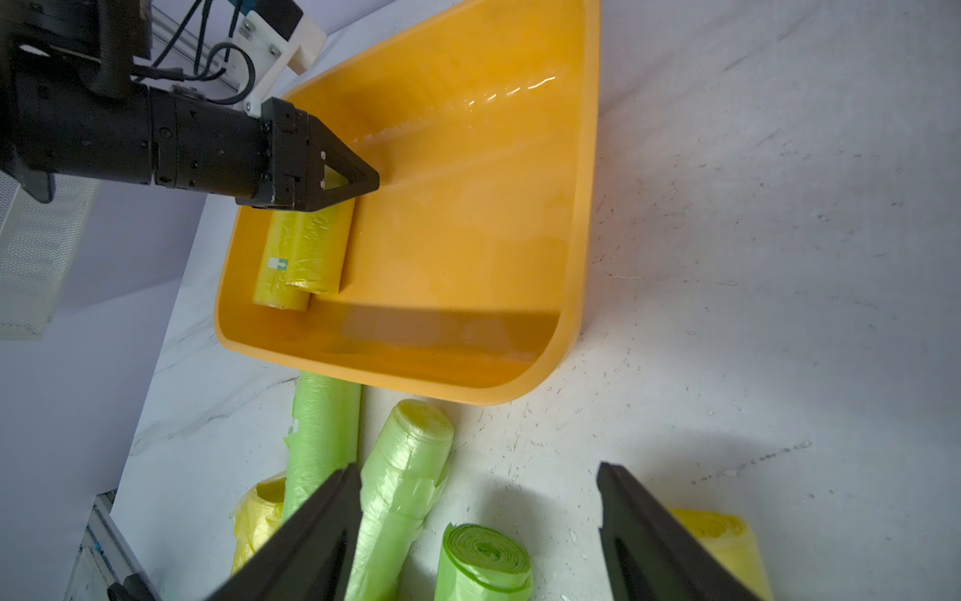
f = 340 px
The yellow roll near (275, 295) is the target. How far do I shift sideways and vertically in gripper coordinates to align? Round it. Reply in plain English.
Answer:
You'd move 20 cm to the left and 6 cm down.
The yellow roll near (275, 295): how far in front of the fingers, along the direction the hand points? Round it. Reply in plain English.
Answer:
23 cm from the fingertips.
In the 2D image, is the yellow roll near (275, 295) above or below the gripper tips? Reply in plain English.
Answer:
In the 2D image, the yellow roll near (275, 295) is above the gripper tips.
